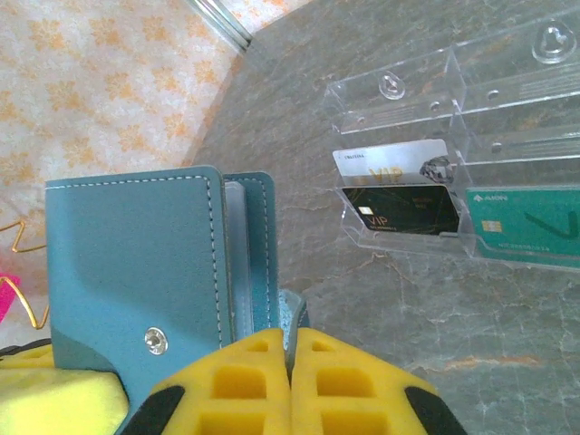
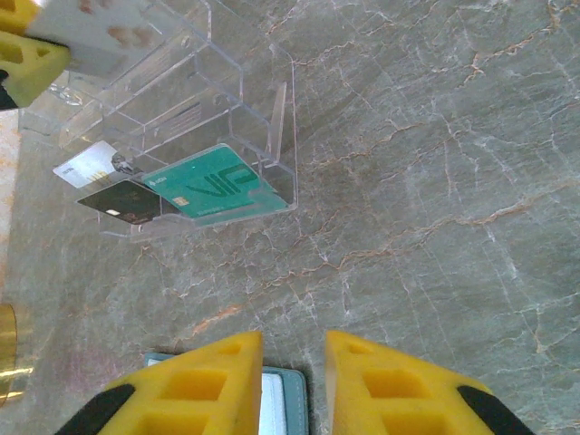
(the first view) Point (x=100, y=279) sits 11.3 centimeters from the camera.
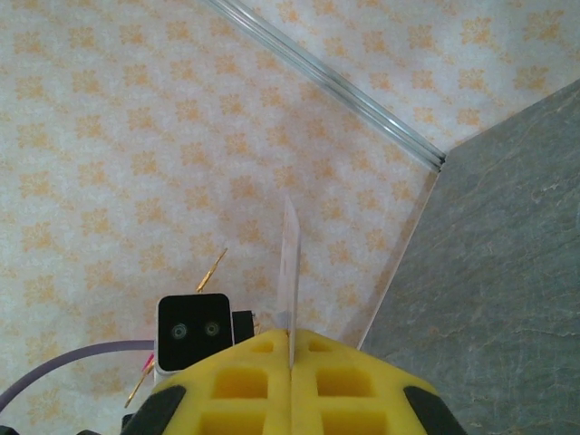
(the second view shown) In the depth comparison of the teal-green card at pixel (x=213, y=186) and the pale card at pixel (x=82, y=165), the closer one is the teal-green card.
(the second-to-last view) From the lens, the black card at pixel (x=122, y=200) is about 27.2 centimeters away.
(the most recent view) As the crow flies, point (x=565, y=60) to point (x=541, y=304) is 40.4 centimeters.
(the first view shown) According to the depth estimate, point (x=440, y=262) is 26.1 centimeters from the camera.
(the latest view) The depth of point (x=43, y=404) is 56.2 centimeters.
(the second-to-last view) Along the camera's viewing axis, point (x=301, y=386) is 18.9 centimeters out.
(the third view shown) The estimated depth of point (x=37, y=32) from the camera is 68.0 centimeters.
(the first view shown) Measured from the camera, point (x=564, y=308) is 20.1 centimeters away.
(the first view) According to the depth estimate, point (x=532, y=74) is 19.4 centimeters from the camera.
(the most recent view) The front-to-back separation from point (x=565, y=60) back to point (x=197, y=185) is 16.8 centimeters.
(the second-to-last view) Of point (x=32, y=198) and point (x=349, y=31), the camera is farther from point (x=32, y=198).
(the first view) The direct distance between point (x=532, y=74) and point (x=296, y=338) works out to 20.3 centimeters.
